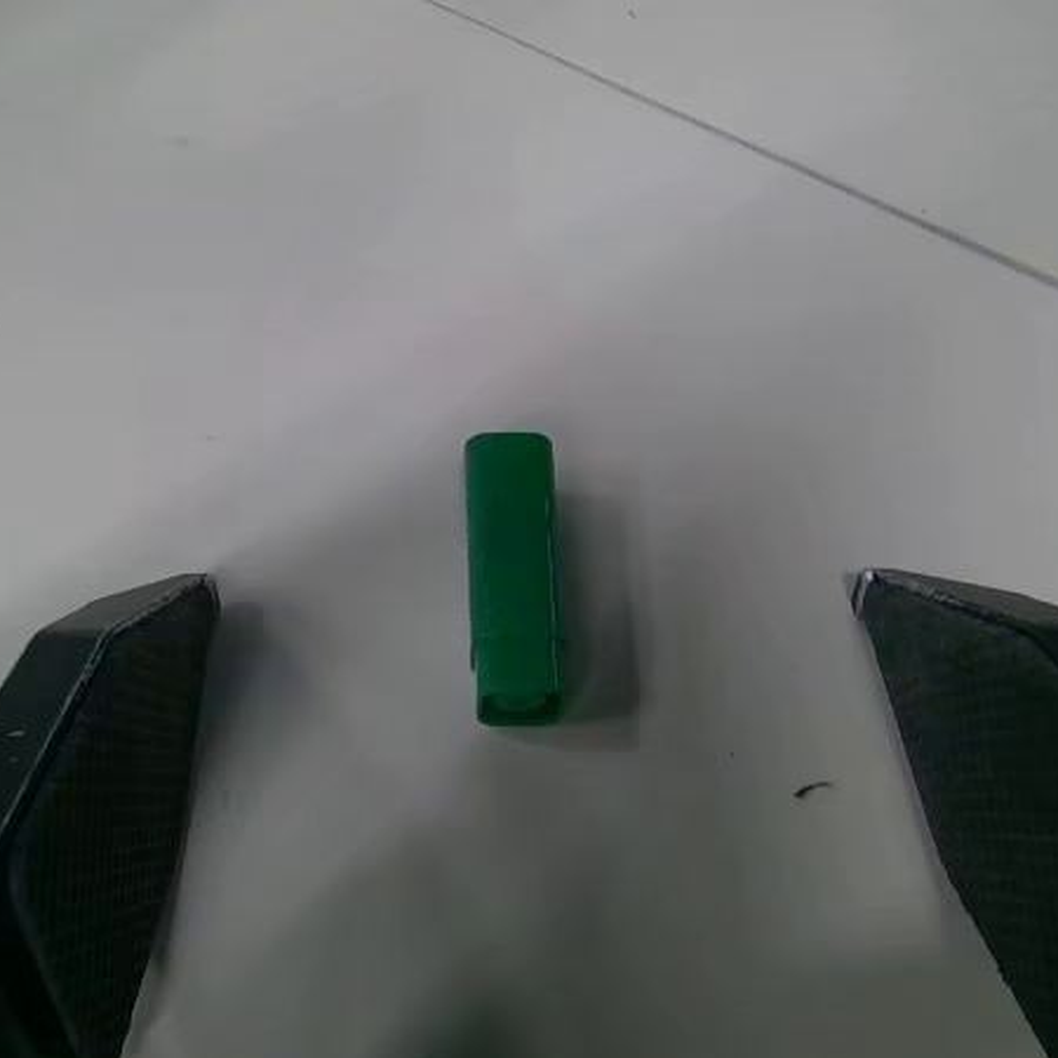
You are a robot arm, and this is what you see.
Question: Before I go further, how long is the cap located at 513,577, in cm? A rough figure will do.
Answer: 3 cm

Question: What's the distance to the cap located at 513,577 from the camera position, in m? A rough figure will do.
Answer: 0.10 m

